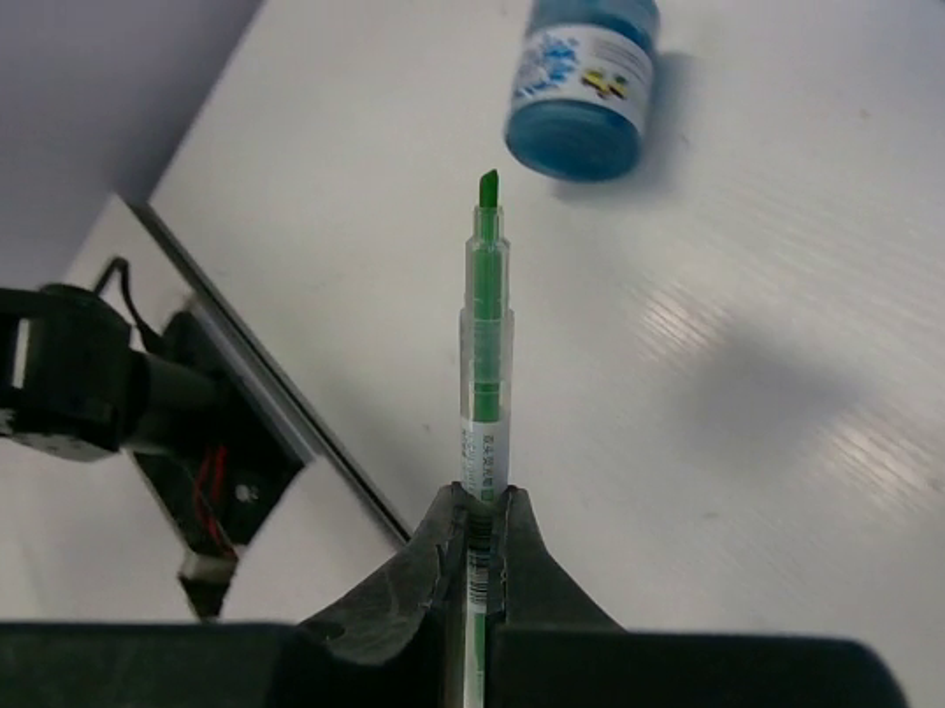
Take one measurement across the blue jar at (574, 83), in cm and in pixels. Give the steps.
Actual size ≈ 6.1 cm
Endpoints: (517, 73), (650, 98)
Apparent size = √((650 - 517)² + (98 - 73)²) = 135 px
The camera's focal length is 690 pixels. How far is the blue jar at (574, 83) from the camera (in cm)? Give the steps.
Depth = focal length · actual size / apparent size = 690 · 6.1 / 135 = 31.2 cm
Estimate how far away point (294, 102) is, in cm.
51.2
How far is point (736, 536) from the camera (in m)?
0.277
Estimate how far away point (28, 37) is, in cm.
52.5
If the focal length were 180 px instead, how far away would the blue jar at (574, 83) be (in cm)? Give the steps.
Depth = focal length · actual size / apparent size = 180 · 6.1 / 135 = 8.1 cm
